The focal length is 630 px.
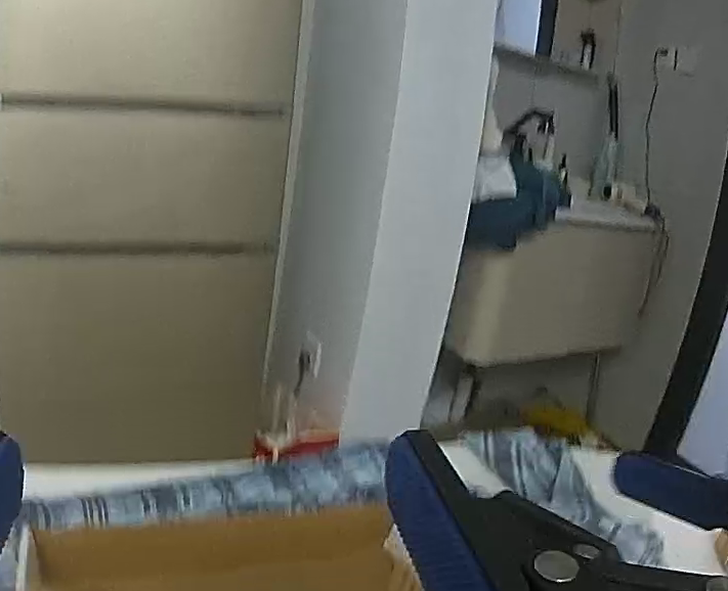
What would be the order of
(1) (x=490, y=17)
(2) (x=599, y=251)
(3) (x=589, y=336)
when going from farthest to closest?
(3) (x=589, y=336) > (2) (x=599, y=251) > (1) (x=490, y=17)

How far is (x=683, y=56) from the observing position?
1.865 meters

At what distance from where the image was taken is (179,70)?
37.53 inches

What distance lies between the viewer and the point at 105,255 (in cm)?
100.0

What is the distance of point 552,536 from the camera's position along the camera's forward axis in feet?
0.567

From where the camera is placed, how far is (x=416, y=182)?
52.94 inches

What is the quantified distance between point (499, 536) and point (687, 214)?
7.062 feet

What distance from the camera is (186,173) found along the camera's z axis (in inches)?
40.18

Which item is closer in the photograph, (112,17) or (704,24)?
(112,17)

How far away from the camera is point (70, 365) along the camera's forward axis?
1.035 m

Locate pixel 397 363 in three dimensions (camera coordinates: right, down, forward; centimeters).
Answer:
(8.3, 16.1, 150.4)

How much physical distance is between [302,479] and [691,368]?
1.884 m

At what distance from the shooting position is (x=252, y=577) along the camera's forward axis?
0.357 meters

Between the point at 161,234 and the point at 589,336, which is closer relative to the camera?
the point at 161,234

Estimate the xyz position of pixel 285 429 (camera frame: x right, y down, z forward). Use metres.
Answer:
(-0.185, 0.328, 1.503)

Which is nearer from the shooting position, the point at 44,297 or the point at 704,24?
the point at 44,297

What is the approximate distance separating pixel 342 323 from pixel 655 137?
4.440 feet

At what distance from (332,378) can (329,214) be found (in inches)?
15.80

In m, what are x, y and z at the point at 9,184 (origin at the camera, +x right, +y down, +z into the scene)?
(-0.561, -0.180, 0.882)

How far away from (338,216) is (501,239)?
0.396 m

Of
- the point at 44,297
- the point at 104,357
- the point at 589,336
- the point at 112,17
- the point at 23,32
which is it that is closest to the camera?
the point at 23,32

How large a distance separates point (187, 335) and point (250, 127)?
0.397 meters

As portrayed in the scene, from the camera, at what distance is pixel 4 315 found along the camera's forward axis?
94.7 centimetres
